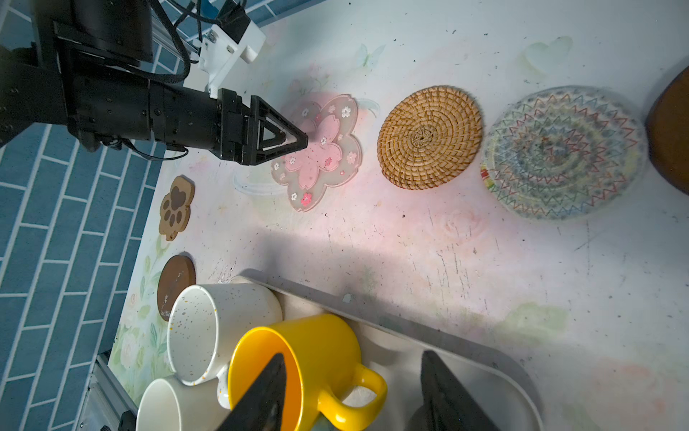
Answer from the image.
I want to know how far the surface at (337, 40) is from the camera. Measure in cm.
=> From the lens, the surface at (337, 40) is about 35.7 cm away.
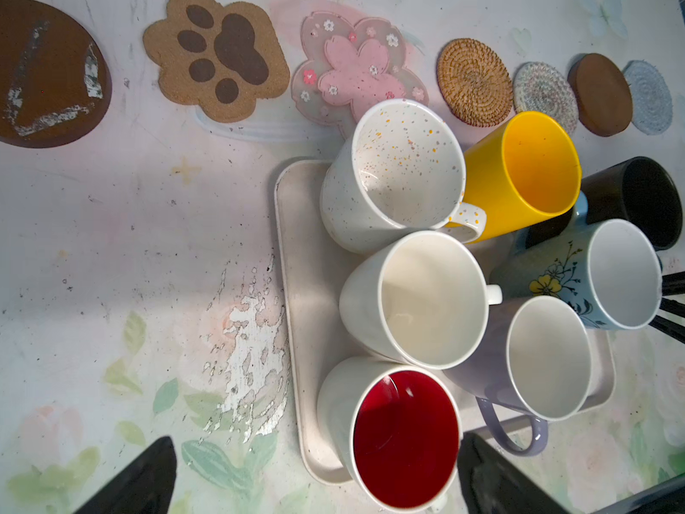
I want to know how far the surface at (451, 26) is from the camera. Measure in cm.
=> From the lens, the surface at (451, 26) is about 37.8 cm away.
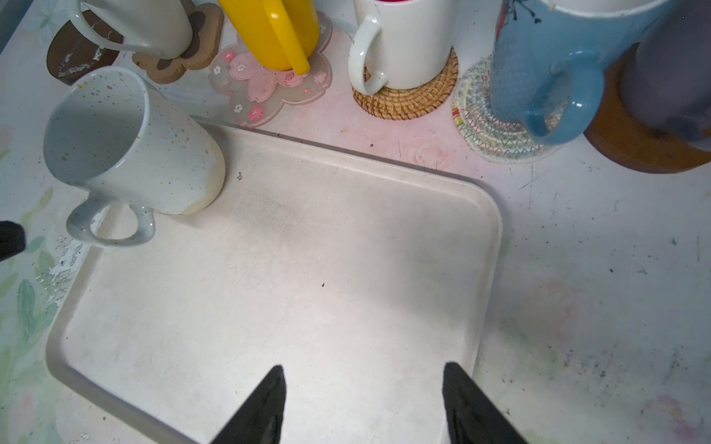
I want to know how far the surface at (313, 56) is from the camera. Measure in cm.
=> From the lens, the surface at (313, 56) is about 29.5 cm away.
